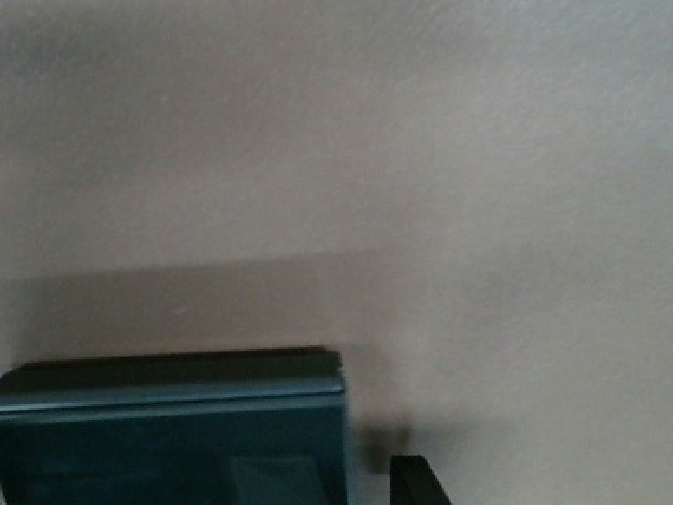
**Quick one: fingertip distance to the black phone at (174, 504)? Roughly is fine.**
Around 3 cm, I'd say.

